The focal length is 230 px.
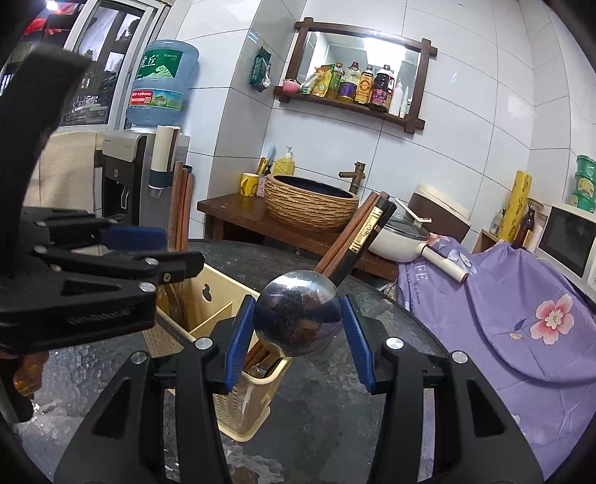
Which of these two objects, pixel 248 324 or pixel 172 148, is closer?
pixel 248 324

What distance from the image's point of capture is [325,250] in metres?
0.737

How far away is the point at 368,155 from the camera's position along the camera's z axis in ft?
3.391

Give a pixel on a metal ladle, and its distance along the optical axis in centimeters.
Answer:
(298, 313), 11.3 centimeters

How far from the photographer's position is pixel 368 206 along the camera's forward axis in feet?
0.505

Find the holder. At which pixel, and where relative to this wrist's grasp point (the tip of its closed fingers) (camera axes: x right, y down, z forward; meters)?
[208,309], offset (-0.087, 0.030, 0.075)

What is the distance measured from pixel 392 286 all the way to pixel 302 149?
807 mm

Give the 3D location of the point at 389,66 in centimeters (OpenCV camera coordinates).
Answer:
(43.1, -81.5, 78.1)

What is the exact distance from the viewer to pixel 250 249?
592 mm

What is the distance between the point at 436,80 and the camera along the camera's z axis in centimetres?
79.0

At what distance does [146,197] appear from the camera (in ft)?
2.457

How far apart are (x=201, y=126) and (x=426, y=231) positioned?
3.240 ft

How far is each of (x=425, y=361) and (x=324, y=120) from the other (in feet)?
3.870

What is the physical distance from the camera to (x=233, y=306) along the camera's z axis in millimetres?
191

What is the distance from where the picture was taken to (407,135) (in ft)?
3.090

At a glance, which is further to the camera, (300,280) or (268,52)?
(268,52)

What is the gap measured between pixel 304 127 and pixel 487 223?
1112 mm

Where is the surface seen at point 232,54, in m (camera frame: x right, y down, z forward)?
(-0.269, -0.765, 0.688)

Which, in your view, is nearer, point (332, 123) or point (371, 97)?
point (371, 97)
